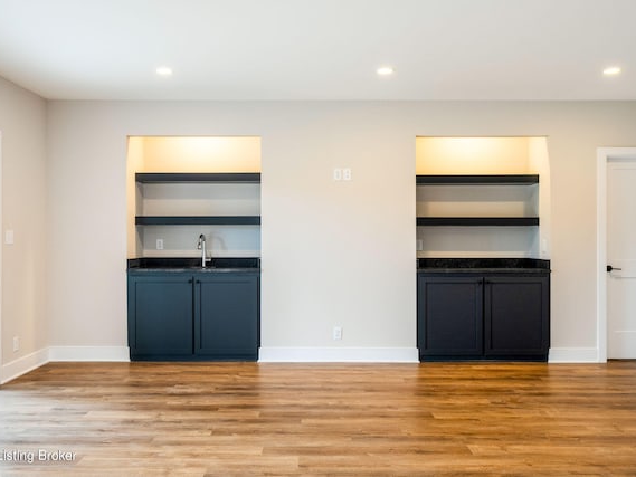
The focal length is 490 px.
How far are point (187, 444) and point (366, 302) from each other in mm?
2355

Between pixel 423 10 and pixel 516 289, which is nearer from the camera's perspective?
pixel 423 10

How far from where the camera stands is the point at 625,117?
4762 millimetres

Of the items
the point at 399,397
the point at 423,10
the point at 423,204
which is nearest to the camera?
the point at 423,10

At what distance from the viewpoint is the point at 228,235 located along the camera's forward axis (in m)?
5.08

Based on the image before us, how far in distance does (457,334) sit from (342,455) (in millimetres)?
2315

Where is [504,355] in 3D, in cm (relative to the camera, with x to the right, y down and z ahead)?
(176, 111, 465)

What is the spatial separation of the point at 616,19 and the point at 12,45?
3.89 metres

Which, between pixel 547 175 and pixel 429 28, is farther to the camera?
pixel 547 175

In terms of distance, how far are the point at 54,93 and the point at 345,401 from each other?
374 cm

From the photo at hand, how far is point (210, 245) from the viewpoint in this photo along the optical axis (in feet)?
16.7

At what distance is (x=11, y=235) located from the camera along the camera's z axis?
413 cm

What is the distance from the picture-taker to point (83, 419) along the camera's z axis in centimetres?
316

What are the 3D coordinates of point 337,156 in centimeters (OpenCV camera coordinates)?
(18, -79, 475)

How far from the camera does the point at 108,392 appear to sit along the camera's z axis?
12.2 ft

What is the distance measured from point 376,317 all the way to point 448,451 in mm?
2054

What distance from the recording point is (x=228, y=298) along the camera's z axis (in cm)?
464

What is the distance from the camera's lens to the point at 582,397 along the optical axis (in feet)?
12.1

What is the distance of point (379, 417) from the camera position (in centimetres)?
324

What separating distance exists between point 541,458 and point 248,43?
3.09 m

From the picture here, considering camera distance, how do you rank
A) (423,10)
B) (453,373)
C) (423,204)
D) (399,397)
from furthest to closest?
(423,204)
(453,373)
(399,397)
(423,10)

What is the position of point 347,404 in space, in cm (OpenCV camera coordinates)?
(21, 118, 348)

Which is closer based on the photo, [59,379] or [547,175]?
[59,379]
